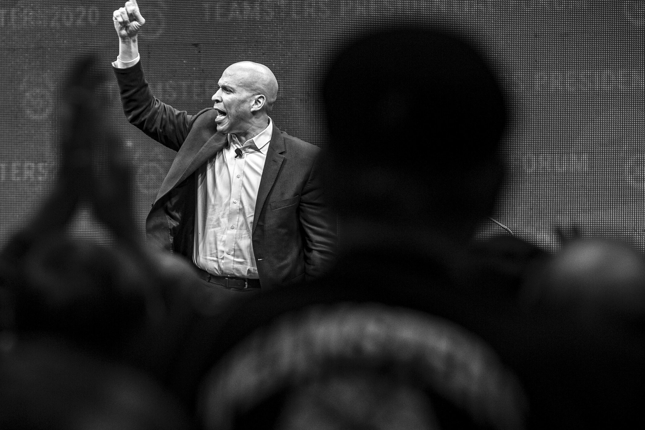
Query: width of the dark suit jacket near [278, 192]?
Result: 0.53 m
